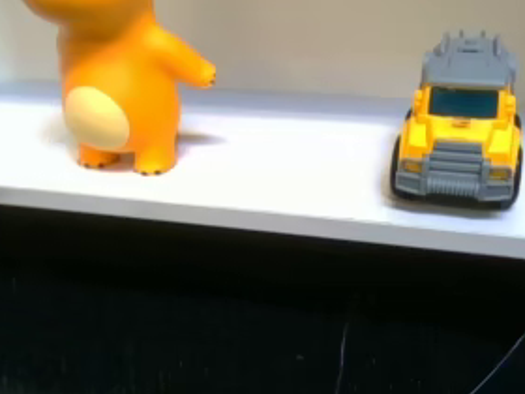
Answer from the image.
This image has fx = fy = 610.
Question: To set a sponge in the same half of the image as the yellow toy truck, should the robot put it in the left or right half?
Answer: right

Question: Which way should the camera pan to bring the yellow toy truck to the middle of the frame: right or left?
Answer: right

